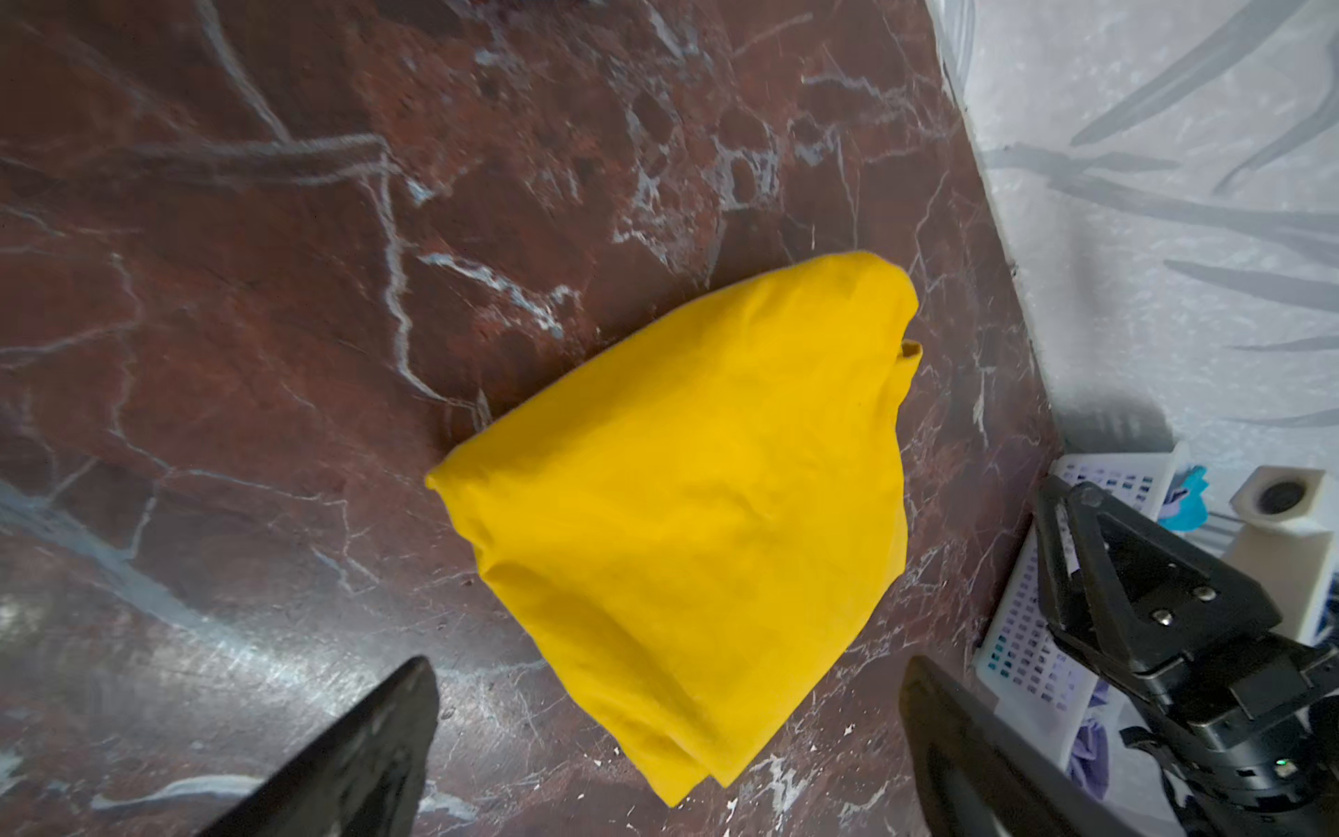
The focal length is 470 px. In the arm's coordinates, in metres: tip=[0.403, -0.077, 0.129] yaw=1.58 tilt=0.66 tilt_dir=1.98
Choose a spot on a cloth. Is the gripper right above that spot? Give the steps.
Cloth: pixel (676, 507)
Where the gripper would land: (517, 530)
Error right in the image ≈ 0.066 m
Error up in the image ≈ -0.008 m (measured parallel to the ground, though from here the point appears above the landing spot)
Image right, in the arm's axes = (cos(yaw), sin(yaw)) = (cos(1.58), sin(1.58)) = (-0.009, 1.000)
Image up, in the arm's axes = (-sin(yaw), cos(yaw)) = (-1.000, -0.009)
Move = error right × image right + error up × image up = 0.066 × (-0.009, 1.000) + (-0.008) × (-1.000, -0.009) = (0.007, 0.066) m
Target = tip + move = (0.403, -0.077) + (0.007, 0.066) = (0.410, -0.011) m
Length of the move = √(0.007² + 0.066²) = 0.066 m
Lined up (within 0.02 m)? 0.066 ≥ 0.02, so no
